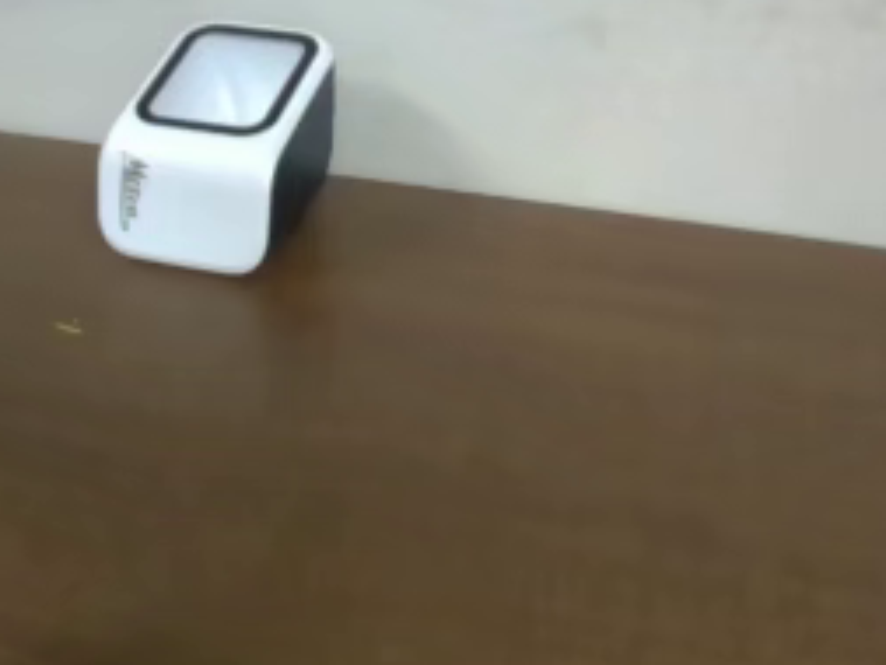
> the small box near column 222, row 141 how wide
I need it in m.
About 0.111 m across.
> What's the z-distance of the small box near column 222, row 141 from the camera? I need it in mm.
It's 534 mm away.
